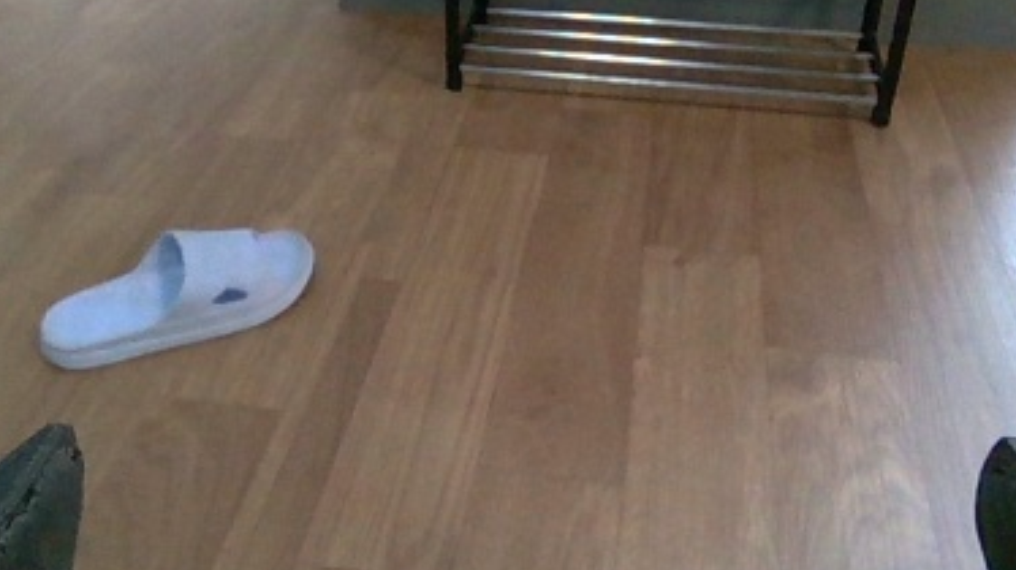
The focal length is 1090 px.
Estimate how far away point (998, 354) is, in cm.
87.9
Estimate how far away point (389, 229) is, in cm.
105.8
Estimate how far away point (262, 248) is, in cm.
96.6
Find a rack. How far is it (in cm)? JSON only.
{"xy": [838, 71], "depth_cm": 134.1}
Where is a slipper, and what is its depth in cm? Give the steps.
Position in the image: (205, 283)
Opposite edges: (43, 321), (312, 254)
Apparent span = √((312 − 43)² + (321 − 254)²) = 277 px
Physical span ≈ 23.6 cm
Depth = focal length × physical span ÷ apparent span = 1090 × 23.6 ÷ 277 = 92.9 cm
